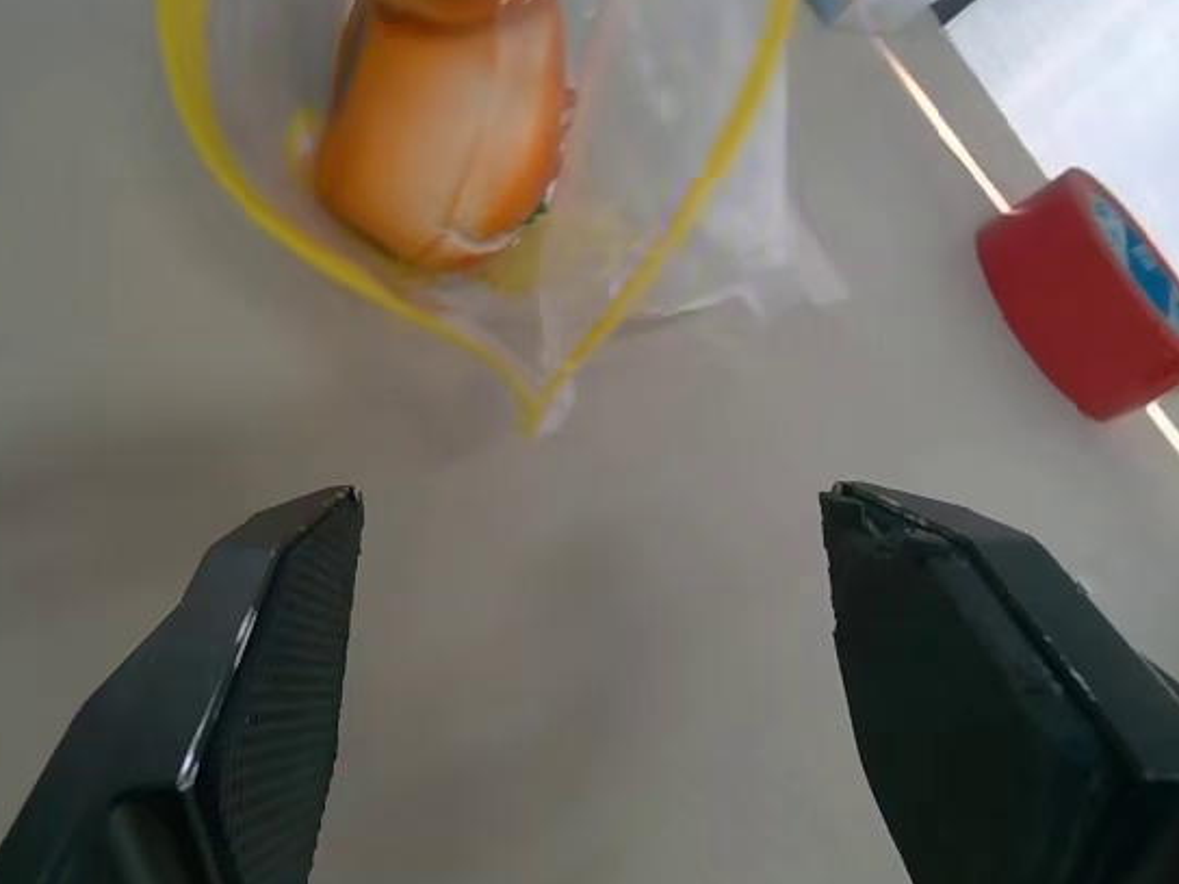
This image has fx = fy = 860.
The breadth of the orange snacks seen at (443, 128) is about 44 mm.
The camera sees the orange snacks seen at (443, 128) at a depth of 143 mm.
